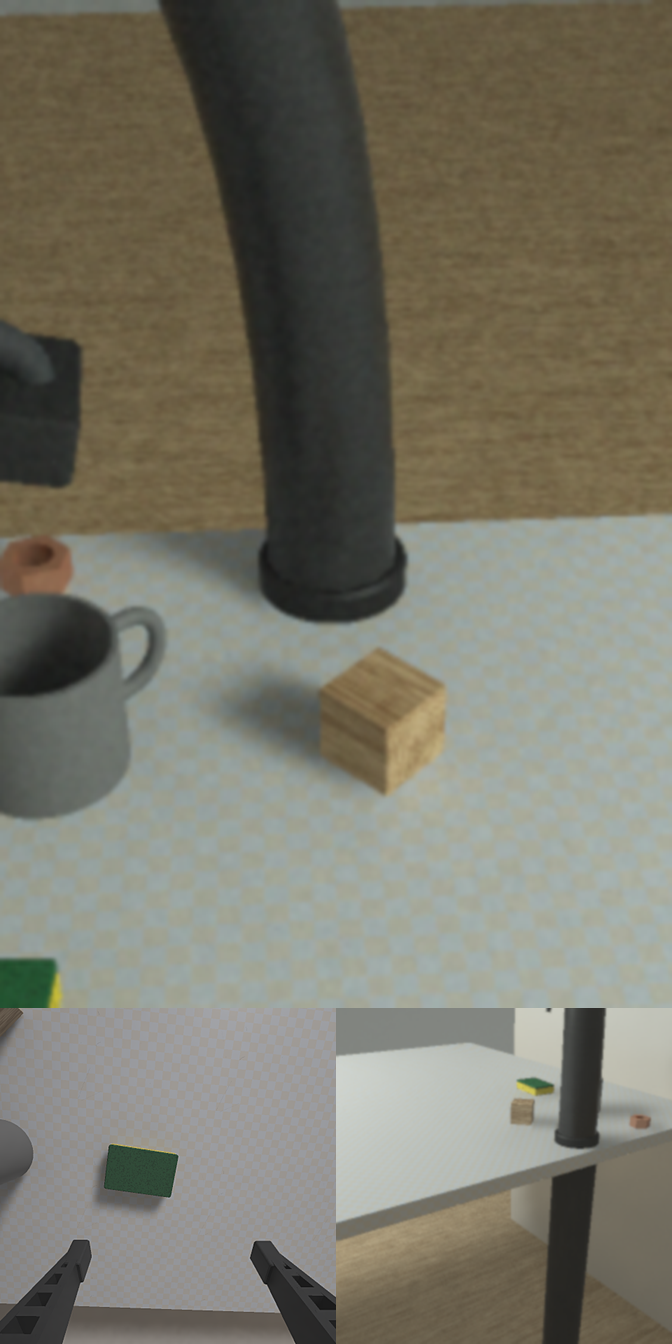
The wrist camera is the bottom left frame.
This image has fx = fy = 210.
Query: i need the depth for the sponge @ <140, 1170>
Round it. Use a full sentence.
Result: In camera coordinates, the sponge @ <140, 1170> has a depth of 11 in.
Query: How far does the spot at <117, 1339> lie from the point of view of this shot? Round it. Use a full sentence.
Result: The spot at <117, 1339> lies at roughly 21 in from the camera.
Query: So which is further, the spot at <134, 1243> or the spot at <51, 1121>? Use a full sentence.
Result: Of the spot at <134, 1243> and the spot at <51, 1121>, the more distant from the viewpoint is the spot at <134, 1243>.
Query: how far apart the sponge @ <140, 1170> and the spot at <117, 1339>
Round it. Use a full sentence.
Result: A straight line from the sponge @ <140, 1170> to the spot at <117, 1339> would be 20 in long.
Query: Estimate the distance that separates the spot at <156, 1257> and the spot at <169, 1148>. Round it. Use a full sentence.
Result: The real-world distance between the spot at <156, 1257> and the spot at <169, 1148> is approximately 7 in.
Query: From the camera, how far is the spot at <156, 1257>? Round it. Use a full sentence.
Result: The distance between the lens and the spot at <156, 1257> is 14 in.
